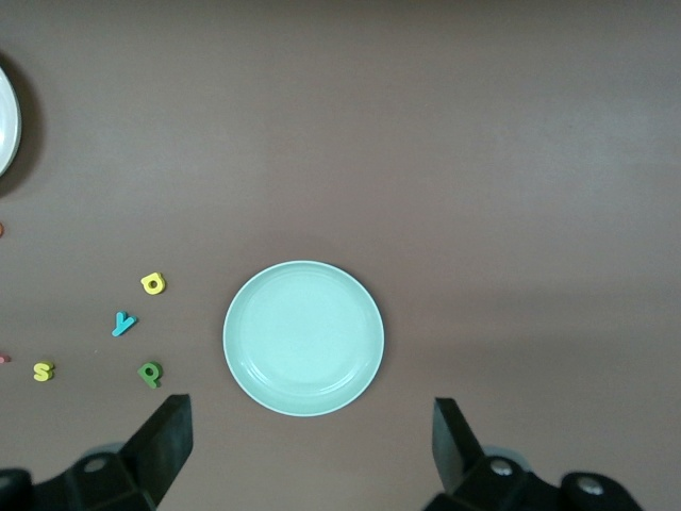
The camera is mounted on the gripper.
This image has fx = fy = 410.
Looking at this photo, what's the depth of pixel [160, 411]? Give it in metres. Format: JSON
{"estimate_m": 0.134}
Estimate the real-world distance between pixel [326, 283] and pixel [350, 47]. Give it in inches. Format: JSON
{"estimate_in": 11.4}
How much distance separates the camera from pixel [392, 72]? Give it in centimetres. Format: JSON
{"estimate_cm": 49.6}
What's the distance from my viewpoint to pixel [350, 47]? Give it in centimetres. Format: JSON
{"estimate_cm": 49.3}
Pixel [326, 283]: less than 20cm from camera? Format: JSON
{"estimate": false}
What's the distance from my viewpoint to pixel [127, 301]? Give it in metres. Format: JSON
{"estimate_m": 0.530}
